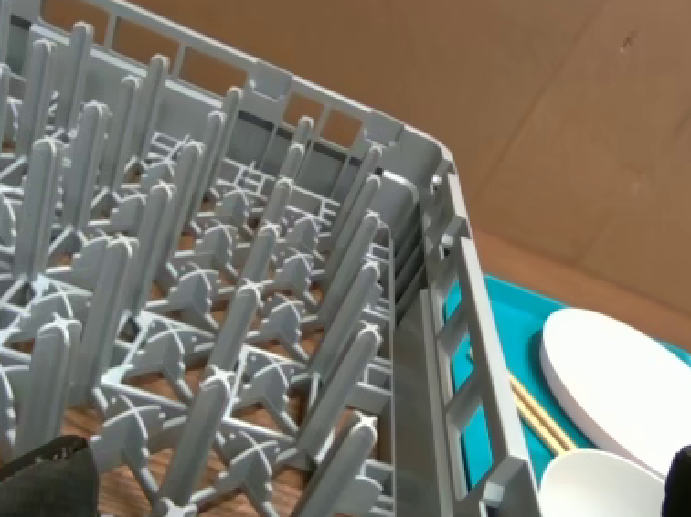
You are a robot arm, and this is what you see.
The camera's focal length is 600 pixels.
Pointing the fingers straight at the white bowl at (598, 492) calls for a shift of 0.119 metres to the right and 0.188 metres down.
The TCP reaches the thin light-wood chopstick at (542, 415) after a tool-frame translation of 0.105 metres to the right, 0.196 metres down and 0.239 metres forward.
